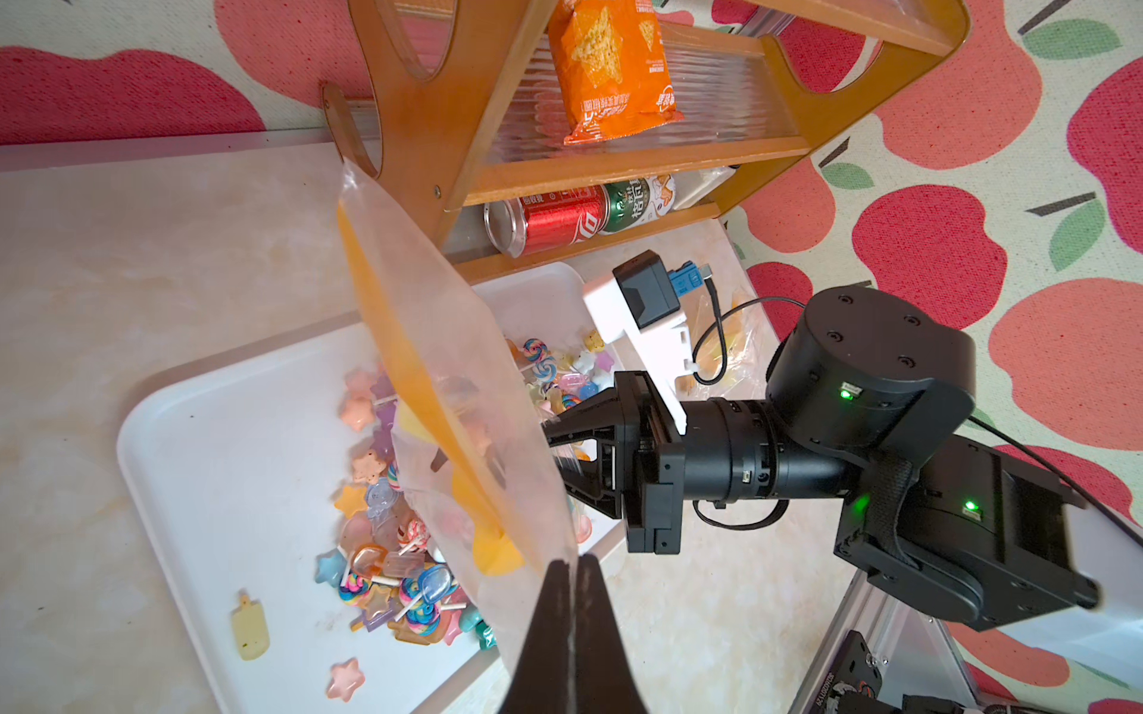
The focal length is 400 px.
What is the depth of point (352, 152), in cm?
33.1
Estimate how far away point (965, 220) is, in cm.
48.1
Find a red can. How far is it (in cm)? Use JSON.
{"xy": [542, 221], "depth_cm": 35.8}
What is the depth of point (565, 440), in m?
0.244
